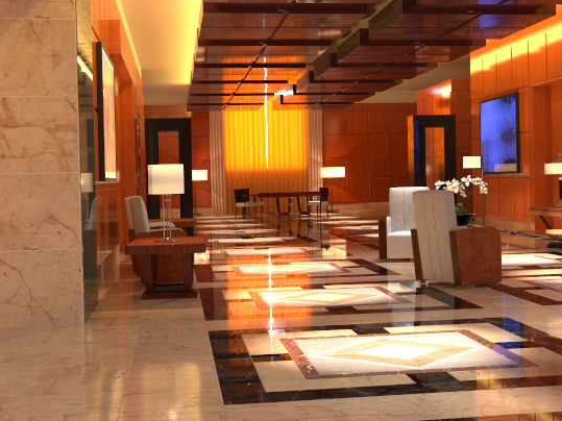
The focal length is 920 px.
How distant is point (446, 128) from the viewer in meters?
20.6

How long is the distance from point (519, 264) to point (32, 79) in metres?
6.54

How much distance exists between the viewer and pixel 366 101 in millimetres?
32230

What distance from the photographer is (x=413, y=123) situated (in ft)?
67.4

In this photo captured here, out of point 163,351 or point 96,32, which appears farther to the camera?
point 96,32

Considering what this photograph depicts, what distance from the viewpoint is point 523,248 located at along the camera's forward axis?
44.8 ft

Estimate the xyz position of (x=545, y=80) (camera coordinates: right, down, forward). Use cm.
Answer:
(441, -216, 1519)

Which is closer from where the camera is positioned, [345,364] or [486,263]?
[345,364]

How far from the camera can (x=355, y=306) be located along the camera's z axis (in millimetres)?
7889

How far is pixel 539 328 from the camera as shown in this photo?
21.3 feet

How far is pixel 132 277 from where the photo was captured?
35.7 ft

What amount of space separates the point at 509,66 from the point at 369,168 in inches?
612

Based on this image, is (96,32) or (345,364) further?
(96,32)

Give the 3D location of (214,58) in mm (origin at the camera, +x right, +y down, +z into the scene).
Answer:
(-1180, -2692, 16395)

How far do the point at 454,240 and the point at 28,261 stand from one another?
3.94 metres

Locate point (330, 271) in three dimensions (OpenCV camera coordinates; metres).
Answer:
(0.58, 0.72, 10.98)

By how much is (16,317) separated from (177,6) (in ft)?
32.7

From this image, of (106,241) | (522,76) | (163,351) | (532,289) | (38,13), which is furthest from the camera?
(522,76)

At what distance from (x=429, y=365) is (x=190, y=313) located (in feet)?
9.59

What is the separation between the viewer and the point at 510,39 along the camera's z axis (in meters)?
16.8

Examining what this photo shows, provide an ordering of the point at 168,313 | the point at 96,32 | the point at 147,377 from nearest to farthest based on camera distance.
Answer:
the point at 147,377 → the point at 168,313 → the point at 96,32

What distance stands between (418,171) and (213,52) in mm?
6797

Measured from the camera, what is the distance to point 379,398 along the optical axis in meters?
4.58
